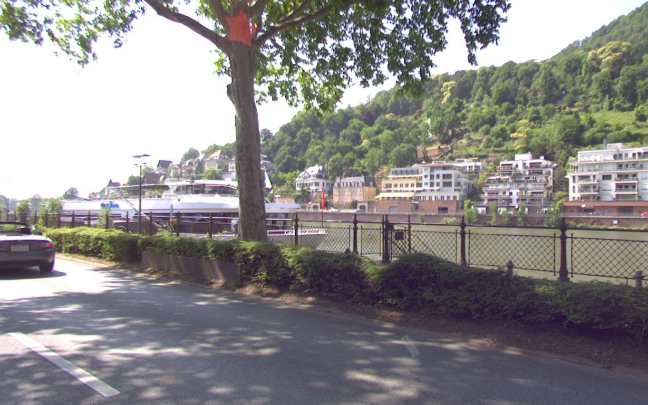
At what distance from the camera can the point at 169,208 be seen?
4009cm

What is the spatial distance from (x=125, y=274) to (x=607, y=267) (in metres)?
11.0

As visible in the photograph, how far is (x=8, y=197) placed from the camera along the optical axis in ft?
125

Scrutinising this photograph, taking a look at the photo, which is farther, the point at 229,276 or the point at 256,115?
the point at 256,115

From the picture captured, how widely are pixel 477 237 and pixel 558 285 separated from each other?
2091 millimetres

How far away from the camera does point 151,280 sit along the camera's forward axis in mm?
11402

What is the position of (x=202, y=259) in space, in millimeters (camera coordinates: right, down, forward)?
(-2690, 1225, 10895)

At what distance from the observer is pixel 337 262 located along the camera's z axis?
7.71 m

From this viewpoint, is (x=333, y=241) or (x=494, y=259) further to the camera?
(x=333, y=241)

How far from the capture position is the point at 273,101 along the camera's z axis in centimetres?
2149

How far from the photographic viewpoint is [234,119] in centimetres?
1278

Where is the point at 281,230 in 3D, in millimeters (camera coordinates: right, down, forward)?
(-1349, 878, 15494)

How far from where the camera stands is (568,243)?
353 inches

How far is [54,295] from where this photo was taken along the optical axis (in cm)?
898

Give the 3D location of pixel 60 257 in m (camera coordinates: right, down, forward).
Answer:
(-6.07, 1.23, 11.60)

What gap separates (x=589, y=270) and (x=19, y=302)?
1006 centimetres

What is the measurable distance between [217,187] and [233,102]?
29858 mm

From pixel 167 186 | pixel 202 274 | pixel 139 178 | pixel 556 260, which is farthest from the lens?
pixel 167 186

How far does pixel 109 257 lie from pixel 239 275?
6.45m

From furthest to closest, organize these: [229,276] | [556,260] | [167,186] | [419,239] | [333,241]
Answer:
[167,186], [333,241], [419,239], [229,276], [556,260]

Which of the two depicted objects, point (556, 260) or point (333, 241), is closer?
point (556, 260)

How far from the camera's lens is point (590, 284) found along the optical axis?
8.87m

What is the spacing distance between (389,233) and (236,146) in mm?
4554
